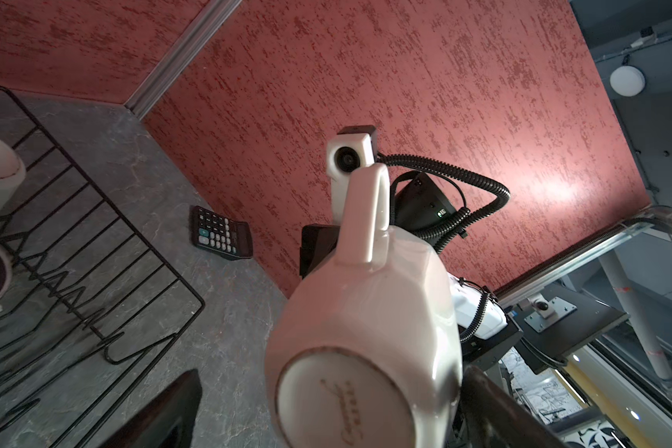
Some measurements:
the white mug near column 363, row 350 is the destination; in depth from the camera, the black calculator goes closer
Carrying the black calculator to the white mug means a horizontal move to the right in the frame.
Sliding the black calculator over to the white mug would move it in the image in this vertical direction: down.
